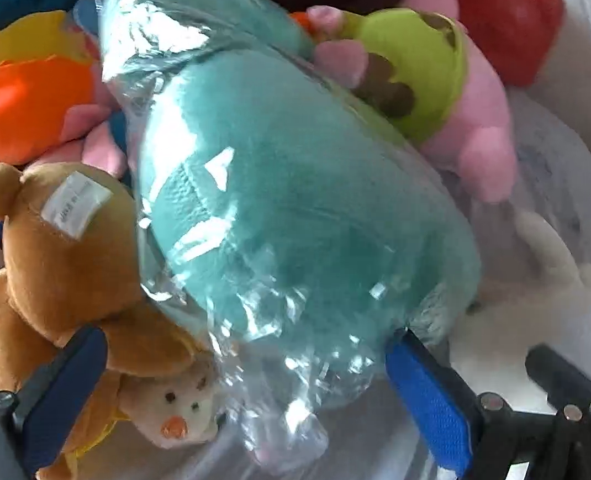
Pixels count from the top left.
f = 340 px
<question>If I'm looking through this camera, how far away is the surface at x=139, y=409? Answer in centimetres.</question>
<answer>approx. 14.5 cm</answer>
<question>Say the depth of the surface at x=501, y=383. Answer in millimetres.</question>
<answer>approx. 174 mm</answer>
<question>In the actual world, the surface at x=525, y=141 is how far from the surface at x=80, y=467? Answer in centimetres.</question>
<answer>approx. 65.3 cm</answer>
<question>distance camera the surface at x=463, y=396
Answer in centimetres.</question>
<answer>approx. 7.7 cm</answer>
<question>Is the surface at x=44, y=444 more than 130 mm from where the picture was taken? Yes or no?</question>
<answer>no</answer>
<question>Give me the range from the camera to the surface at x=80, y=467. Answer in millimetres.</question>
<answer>approx. 164 mm</answer>
